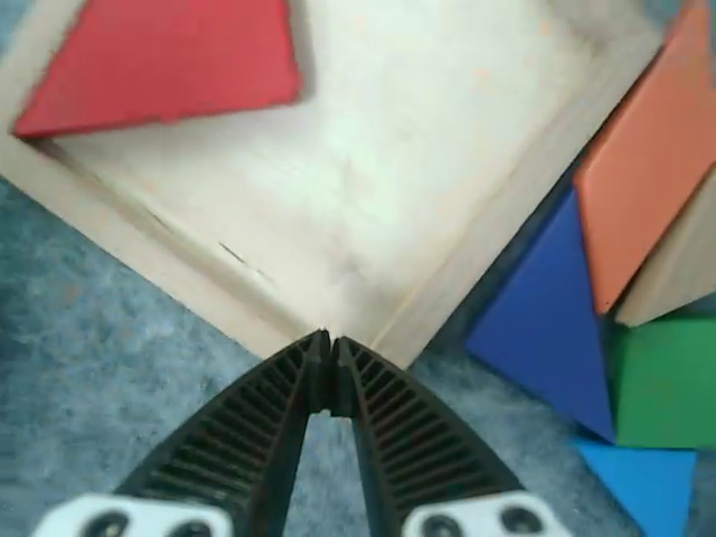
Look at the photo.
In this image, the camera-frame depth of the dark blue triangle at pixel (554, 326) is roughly 13 centimeters.
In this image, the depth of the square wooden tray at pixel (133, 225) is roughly 13 centimeters.
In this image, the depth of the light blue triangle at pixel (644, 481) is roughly 14 centimeters.
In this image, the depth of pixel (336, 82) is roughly 12 centimeters.
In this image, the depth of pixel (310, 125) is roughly 13 centimeters.
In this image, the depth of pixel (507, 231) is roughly 13 centimeters.
